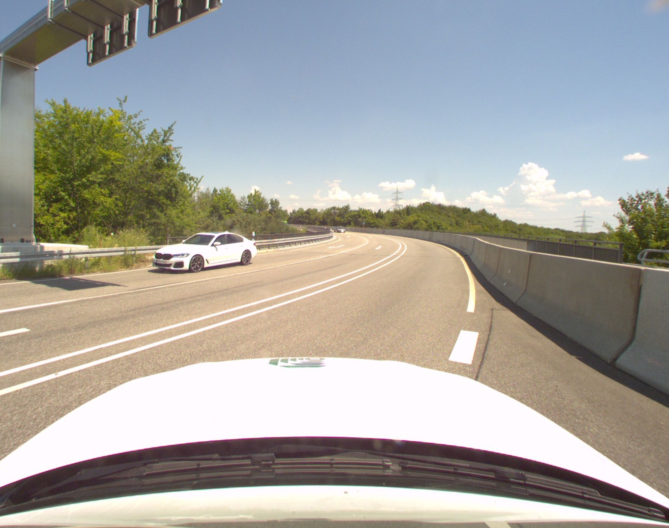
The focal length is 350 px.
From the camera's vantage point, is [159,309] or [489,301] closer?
[159,309]

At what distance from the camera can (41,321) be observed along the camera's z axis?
5587mm

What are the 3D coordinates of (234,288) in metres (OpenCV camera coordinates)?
(-2.76, 0.66, 9.27)

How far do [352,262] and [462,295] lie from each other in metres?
8.78

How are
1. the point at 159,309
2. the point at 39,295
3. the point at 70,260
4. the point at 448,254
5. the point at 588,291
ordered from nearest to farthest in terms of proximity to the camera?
1. the point at 588,291
2. the point at 159,309
3. the point at 39,295
4. the point at 70,260
5. the point at 448,254

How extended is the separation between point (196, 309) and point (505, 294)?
288 inches

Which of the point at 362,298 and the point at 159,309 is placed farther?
the point at 362,298

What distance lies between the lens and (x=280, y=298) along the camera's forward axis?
8.03 meters

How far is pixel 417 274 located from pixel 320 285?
459 centimetres

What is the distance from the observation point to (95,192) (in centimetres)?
1686

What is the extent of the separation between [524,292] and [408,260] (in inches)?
416

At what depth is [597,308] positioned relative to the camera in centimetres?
527

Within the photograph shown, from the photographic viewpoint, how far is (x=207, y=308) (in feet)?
22.6

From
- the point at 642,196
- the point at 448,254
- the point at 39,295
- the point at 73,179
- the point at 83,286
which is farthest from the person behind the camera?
the point at 448,254

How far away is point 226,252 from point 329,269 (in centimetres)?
428

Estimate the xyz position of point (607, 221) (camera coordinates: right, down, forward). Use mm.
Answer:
(12437, -2041, 17557)

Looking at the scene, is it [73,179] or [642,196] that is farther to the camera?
[73,179]

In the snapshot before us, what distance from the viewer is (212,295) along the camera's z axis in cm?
818

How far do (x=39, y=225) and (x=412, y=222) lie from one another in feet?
230

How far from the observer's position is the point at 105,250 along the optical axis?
12.4 m

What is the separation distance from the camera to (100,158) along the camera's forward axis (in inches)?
667

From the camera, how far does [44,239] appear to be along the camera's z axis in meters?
15.5

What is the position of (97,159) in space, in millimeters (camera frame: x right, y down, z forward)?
(-12819, -5514, 16789)
